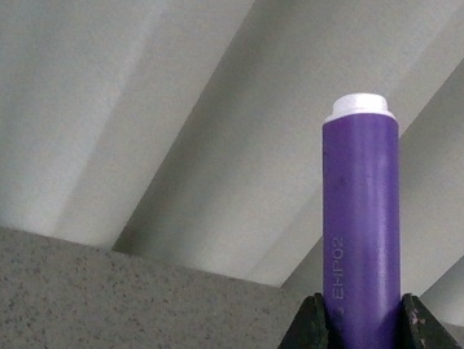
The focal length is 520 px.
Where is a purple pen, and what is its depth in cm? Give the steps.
Pixel: (363, 292)
Endpoints: (326, 303), (400, 302)
Apparent span = sqrt((400 - 326)^2 + (303 - 302)^2) = 74 px
Physical span: about 1.3 cm
Depth = focal length * physical span / apparent span = 520 * 1.3 / 74 = 9.1 cm
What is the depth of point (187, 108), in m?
0.329
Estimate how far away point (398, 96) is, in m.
0.348
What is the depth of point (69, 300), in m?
0.314
